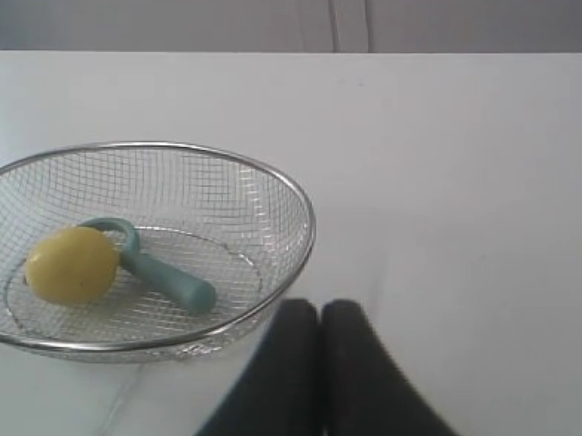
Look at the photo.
When you look at this picture and think about how far things are from the camera, which would you say is nearer, the spot at column 466, row 433 or the spot at column 388, row 263?
A: the spot at column 466, row 433
B: the spot at column 388, row 263
A
What depth does the camera see the spot at column 178, row 352 at?
A: 3.5 inches
B: 6.3 inches
C: 11.3 inches
D: 20.4 inches
D
The spot at column 189, row 180 — depth?
A: 8.6 inches
B: 41.8 inches
C: 14.6 inches
D: 24.7 inches
D
Between the spot at column 17, row 5 and the spot at column 567, row 324, which is at greater depth?
A: the spot at column 17, row 5
B: the spot at column 567, row 324
A
Camera distance of the spot at column 25, row 322?
A: 22.4 inches
B: 11.1 inches
A
